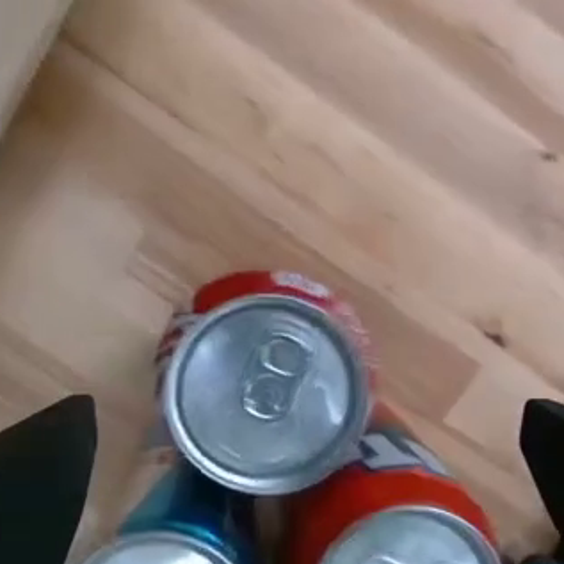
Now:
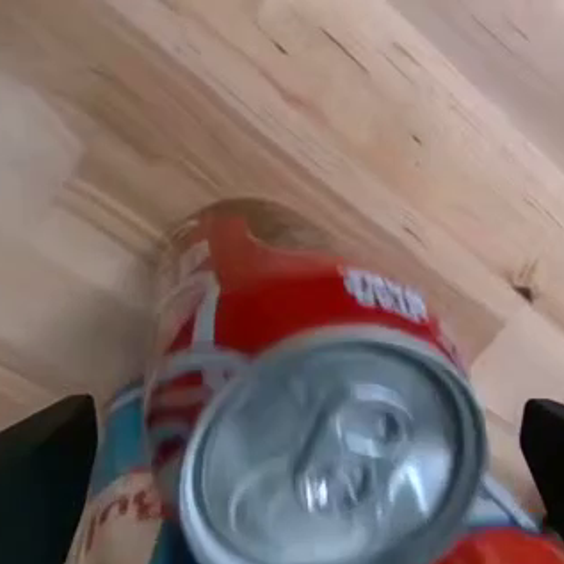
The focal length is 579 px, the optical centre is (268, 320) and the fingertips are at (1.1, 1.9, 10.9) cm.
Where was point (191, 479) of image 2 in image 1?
[174, 395]
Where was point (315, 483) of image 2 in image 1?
[251, 401]
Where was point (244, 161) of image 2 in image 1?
[256, 238]
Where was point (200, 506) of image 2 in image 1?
[180, 412]
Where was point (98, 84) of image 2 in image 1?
[154, 190]
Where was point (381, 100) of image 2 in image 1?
[357, 190]
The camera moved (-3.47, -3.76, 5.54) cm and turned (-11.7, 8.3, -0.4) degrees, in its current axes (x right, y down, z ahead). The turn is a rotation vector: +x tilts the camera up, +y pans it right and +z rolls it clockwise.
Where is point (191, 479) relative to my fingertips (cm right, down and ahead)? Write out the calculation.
Match in image 1: (174, 395)
Lens distortion: small
With the camera's turn undone = (174, 395) rotated by (11.7, -8.3, 0.4) degrees = (86, 276)
Shift in y = 276 − 479 = -203 px
Pixels from centre = 276 − 320 = -44 px
Depth = (focal length × move down − pixels from centre × move ahead) / shift = (579 × (-3.76) − (-44) × 5.54) / (-203) = (-2177.04 − (-243.76)) / (-203) = -1933.28 / (-203) = 9.5 cm
Right of the camera = (x − centre x) × depth / focal length = (191 − 268) × 9.5 / 579 = -1.3 cm
Down from the camera = (y − centre y) × depth / focal length = (479 − 320) × 9.5 / 579 = 2.6 cm
Offset = (right, down, depth) − fingertips = (-1.3, 2.6, 9.5) − (1.1, 1.9, 10.9) = (-2.4, 0.7, -1.4) cm
Is that point where the fingertips would close? maybe
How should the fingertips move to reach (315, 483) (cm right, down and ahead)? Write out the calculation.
Match in image 1: (251, 401)
Lens distortion: small
With the camera's turn undone = (251, 401) rotated by (11.7, -8.3, 0.4) degrees = (166, 282)
Shift in y = 282 − 483 = -201 px
Pixels from centre = 282 − 320 = -38 px
Depth = (focal length × move down − pixels from centre × move ahead) / shift = (579 × (-3.76) − (-38) × 5.54) / (-201) = (-2177.04 − (-210.52)) / (-201) = -1966.52 / (-201) = 9.8 cm
Right of the camera = (x − centre x) × depth / focal length = (315 − 268) × 9.8 / 579 = 0.8 cm
Down from the camera = (y − centre y) × depth / focal length = (483 − 320) × 9.8 / 579 = 2.8 cm
Offset = (right, down, depth) − fingertips = (0.8, 2.8, 9.8) − (1.1, 1.9, 10.9) = (-0.3, 0.9, -1.1) cm
Is that point where the fingertips would close? yes
